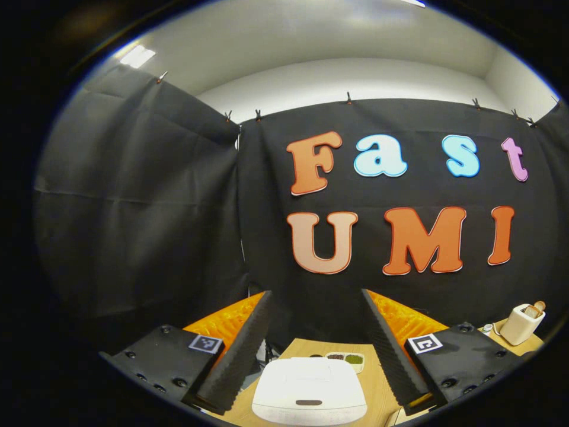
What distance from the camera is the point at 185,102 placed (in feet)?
2.218

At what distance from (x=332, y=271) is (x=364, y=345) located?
1.462 feet

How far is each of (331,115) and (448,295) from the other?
1169 millimetres

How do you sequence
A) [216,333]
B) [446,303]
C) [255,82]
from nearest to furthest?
[216,333], [446,303], [255,82]

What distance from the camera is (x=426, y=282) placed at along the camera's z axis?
58.3 cm

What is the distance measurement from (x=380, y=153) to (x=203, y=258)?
95.0 centimetres

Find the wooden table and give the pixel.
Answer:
[378,385]

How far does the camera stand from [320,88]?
42.83 inches

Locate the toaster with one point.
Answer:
(522, 323)

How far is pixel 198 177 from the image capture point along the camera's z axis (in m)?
0.808

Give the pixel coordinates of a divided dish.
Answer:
(351, 357)

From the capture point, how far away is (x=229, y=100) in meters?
1.378

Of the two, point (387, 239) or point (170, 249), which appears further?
point (387, 239)

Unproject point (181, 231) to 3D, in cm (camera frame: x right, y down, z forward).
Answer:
(-41.6, 7.9, 68.1)

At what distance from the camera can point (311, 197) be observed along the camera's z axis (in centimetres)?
87.0

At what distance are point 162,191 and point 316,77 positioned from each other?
1391mm

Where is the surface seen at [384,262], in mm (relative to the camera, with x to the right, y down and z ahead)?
(410, 234, 683)

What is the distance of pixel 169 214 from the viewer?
2.095 feet

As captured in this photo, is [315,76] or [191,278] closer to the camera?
[191,278]

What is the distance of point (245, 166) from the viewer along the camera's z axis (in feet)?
3.488

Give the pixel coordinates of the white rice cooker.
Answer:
[309, 391]
